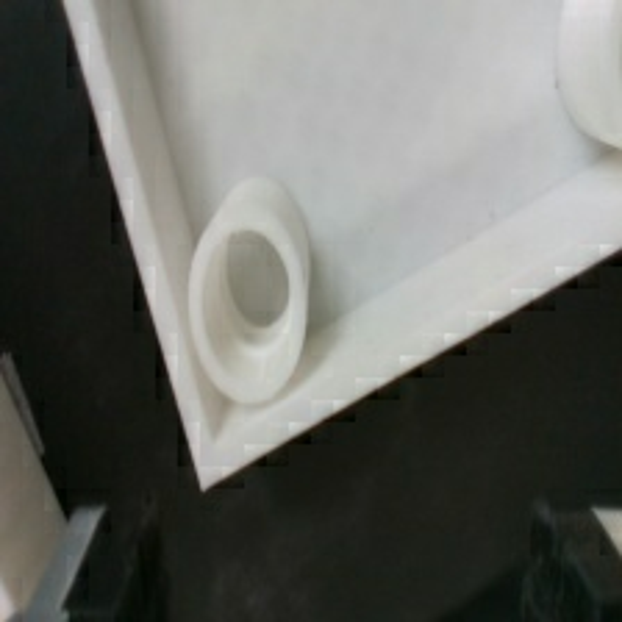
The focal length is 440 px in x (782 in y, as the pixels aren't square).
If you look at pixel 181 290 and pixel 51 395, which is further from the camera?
pixel 51 395

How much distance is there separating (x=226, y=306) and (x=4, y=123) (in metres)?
0.080

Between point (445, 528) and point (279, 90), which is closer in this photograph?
point (279, 90)

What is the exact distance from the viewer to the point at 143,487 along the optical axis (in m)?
0.164

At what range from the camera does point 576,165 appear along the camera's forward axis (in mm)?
141

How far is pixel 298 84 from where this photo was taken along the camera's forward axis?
13.7 centimetres

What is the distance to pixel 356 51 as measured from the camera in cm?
13.6

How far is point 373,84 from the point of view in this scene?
0.137 m

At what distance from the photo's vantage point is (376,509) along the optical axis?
165mm

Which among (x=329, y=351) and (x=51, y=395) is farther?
(x=51, y=395)

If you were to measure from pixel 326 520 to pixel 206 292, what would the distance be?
0.073 m

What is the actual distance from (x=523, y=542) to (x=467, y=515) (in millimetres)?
23

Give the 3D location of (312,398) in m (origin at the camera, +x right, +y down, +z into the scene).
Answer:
(-0.001, 0.015, 0.126)

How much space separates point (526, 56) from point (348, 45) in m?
0.055

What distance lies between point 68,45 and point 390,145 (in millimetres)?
103

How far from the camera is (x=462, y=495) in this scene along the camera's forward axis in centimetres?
16.4

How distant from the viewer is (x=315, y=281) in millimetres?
148

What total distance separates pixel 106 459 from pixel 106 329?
0.029 meters

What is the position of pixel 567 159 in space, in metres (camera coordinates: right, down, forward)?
(0.081, -0.026, 0.141)

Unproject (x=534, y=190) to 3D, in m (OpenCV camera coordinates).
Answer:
(0.071, -0.021, 0.143)

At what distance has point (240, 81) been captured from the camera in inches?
5.40
